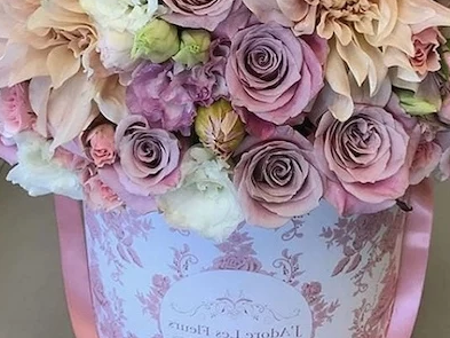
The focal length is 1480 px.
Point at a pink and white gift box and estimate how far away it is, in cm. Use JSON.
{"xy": [245, 313], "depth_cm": 90.8}
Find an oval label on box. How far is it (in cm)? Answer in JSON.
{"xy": [235, 328], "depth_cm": 91.7}
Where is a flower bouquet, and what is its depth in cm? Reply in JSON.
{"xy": [255, 17], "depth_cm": 78.6}
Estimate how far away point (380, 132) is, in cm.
79.5
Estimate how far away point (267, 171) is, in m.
0.80
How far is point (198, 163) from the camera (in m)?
0.81
